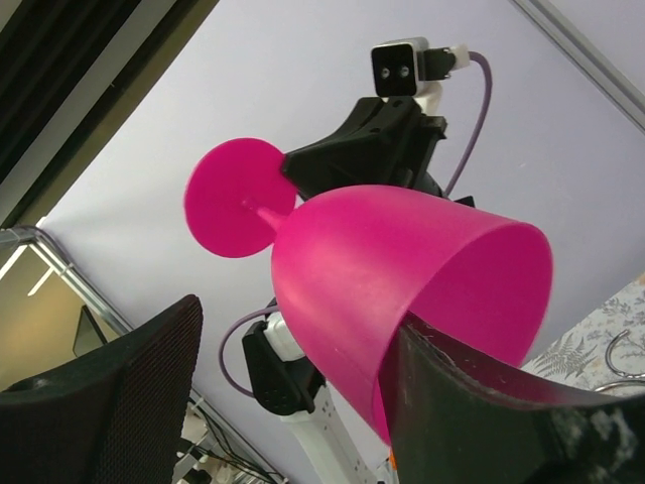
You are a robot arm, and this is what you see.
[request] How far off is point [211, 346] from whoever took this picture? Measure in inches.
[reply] Estimated at 37.8 in.
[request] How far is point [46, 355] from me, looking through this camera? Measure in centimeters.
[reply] 275.1 cm, roughly.
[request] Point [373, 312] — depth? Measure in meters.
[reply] Depth: 0.127 m.
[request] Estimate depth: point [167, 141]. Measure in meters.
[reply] Somewhere near 0.907 m.
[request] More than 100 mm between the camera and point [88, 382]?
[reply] No
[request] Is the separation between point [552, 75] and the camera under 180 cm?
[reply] Yes
